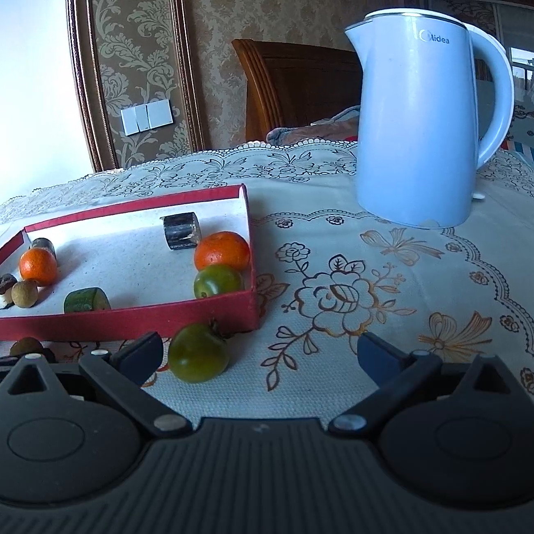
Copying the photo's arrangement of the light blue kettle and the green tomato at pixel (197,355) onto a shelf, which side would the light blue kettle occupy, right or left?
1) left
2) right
2

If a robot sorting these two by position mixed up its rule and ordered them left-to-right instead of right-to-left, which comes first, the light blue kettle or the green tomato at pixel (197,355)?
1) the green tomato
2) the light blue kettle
1

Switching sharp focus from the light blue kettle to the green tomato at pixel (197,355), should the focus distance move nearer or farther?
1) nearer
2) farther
1

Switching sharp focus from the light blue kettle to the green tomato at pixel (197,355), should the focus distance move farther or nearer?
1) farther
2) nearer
2

